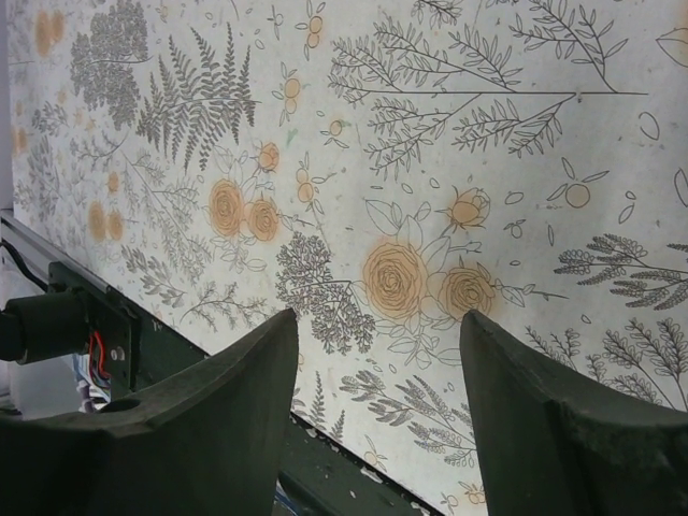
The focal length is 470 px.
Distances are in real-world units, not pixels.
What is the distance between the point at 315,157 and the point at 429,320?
0.112m

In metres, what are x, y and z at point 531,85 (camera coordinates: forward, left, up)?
(0.181, -0.075, 0.069)

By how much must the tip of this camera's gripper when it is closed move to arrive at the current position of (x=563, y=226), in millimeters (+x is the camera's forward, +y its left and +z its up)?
(29, -76, 33)

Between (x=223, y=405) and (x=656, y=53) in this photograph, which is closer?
(x=223, y=405)

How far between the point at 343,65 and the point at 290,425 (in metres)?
0.219

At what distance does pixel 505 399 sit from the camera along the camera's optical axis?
0.301 ft

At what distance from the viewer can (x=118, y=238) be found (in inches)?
17.41

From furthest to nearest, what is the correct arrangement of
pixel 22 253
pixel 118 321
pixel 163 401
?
pixel 22 253
pixel 118 321
pixel 163 401

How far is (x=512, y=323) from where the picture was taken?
0.642 feet

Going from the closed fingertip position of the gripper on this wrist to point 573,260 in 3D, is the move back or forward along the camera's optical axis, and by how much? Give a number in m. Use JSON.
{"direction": "forward", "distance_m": 0.028}

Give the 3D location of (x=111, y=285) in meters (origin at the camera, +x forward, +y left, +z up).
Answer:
(0.462, 0.222, -0.026)

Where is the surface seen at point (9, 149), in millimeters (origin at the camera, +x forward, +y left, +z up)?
(653, 444, 144)

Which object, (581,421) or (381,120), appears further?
(381,120)

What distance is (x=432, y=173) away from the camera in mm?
215

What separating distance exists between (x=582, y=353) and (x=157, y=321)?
34.4cm

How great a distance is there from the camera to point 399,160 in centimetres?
22.7

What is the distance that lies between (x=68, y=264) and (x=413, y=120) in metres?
0.459

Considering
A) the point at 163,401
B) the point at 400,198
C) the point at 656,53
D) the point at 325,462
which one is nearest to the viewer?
the point at 163,401

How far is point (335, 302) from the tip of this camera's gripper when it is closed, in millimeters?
118

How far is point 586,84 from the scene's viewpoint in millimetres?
168

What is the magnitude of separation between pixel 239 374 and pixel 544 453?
57mm

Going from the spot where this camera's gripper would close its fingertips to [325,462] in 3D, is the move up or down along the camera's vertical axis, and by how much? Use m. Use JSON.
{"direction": "down", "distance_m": 0.105}

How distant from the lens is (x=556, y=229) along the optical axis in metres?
0.180

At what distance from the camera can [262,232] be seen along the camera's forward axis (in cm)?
30.3

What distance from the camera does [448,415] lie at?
0.221m

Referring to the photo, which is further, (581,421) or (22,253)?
(22,253)
